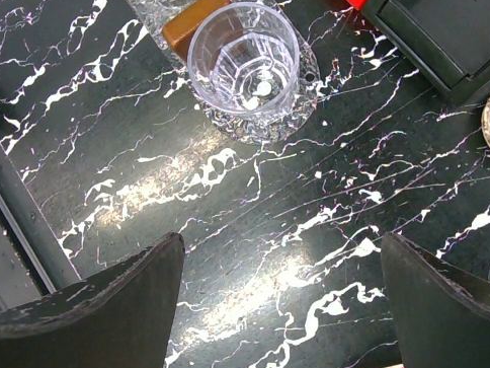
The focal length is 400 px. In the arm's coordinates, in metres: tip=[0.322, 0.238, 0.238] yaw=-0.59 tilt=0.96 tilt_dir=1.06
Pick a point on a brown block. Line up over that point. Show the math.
Brown block: at (179, 30)
Spot straight below the gripper: (312, 235)
Offset right in the picture ≈ -0.097 m
Offset up in the picture ≈ 0.159 m
Picture right, in the arm's axes = (cos(yaw), sin(yaw)) = (cos(-0.59), sin(-0.59)) = (0.831, -0.556)
Picture up, in the arm's axes = (-sin(yaw), cos(yaw)) = (0.556, 0.831)
Move = offset right × picture right + offset up × picture up = -0.097 × (0.831, -0.556) + 0.159 × (0.556, 0.831) = (0.008, 0.186) m
New position = tip + move = (0.322, 0.238) + (0.008, 0.186) = (0.330, 0.424) m
Length of the move = √(0.008² + 0.186²) = 0.186 m
Lined up before the move (within 0.02 m)? 0.186 ≥ 0.02, so no
